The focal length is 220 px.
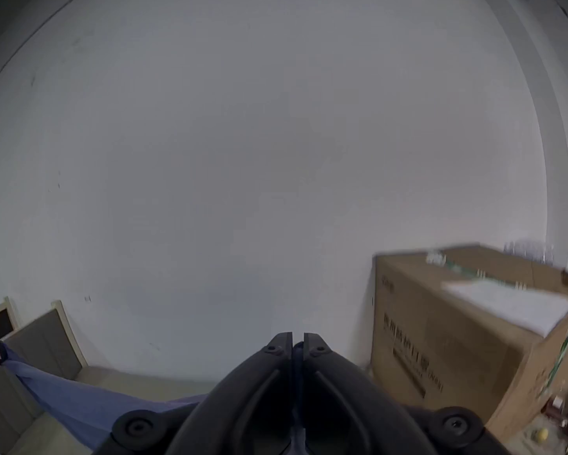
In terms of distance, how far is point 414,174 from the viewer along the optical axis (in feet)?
2.321

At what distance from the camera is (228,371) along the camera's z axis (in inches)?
30.69

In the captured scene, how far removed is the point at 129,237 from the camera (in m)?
0.714

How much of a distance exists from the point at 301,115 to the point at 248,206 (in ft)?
1.151

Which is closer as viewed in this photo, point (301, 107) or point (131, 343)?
point (301, 107)

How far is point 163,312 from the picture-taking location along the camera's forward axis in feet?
2.448

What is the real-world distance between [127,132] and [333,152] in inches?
30.42

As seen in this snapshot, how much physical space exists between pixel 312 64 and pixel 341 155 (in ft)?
1.192

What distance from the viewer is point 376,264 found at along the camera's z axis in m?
0.725

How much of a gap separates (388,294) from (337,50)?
0.892 meters

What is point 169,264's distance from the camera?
727 mm

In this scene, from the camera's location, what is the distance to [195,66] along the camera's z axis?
65.9 centimetres

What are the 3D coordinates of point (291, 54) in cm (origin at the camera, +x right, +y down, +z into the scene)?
(1.7, -63.2, 66.1)

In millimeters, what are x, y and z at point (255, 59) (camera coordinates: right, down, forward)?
(-110, -611, 661)

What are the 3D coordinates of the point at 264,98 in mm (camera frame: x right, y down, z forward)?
(-71, -438, 678)

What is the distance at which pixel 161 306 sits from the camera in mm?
744

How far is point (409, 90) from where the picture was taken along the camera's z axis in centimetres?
67.4

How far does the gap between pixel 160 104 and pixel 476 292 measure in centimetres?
110.6

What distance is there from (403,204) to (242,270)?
0.614 m
